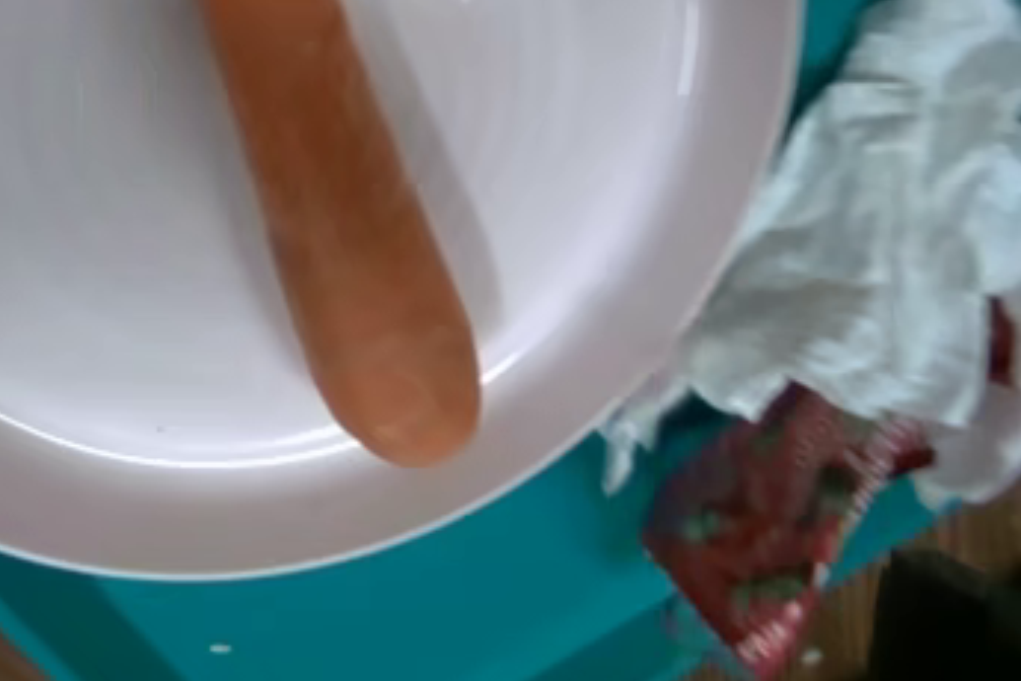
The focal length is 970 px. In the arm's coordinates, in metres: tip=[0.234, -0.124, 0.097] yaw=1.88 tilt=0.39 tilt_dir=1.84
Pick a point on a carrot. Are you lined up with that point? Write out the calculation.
Carrot: at (380, 321)
Going straight down, the gripper lands at: (211, 198)
Error right in the picture ≈ 0.024 m
Error up in the picture ≈ -0.017 m
Picture right, in the arm's axes = (cos(yaw), sin(yaw)) = (cos(1.88), sin(1.88)) = (-0.304, 0.953)
Picture up, in the arm's axes = (-sin(yaw), cos(yaw)) = (-0.953, -0.304)
Move = error right * picture right + error up * picture up = 0.024 * (-0.304, 0.953) + (-0.017) * (-0.953, -0.304) = (0.009, 0.028) m
Goal = tip + move = (0.234, -0.124) + (0.009, 0.028) = (0.243, -0.096) m
Distance to move = sqrt(0.009^2 + 0.028^2) = 0.029 m
Lined up (within 0.02 m)? 0.029 >= 0.02, so no
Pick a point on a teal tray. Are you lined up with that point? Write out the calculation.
Teal tray: at (507, 652)
Going straight down, the gripper lands at: (211, 198)
Error right in the picture ≈ 0.069 m
Error up in the picture ≈ -0.151 m
Picture right, in the arm's axes = (cos(yaw), sin(yaw)) = (cos(1.88), sin(1.88)) = (-0.304, 0.953)
Picture up, in the arm's axes = (-sin(yaw), cos(yaw)) = (-0.953, -0.304)
Move = error right * picture right + error up * picture up = 0.069 * (-0.304, 0.953) + (-0.151) * (-0.953, -0.304) = (0.123, 0.112) m
Goal = tip + move = (0.234, -0.124) + (0.123, 0.112) = (0.357, -0.012) m
Distance to move = sqrt(0.123^2 + 0.112^2) = 0.166 m
Lined up (within 0.02 m)? 0.166 >= 0.02, so no
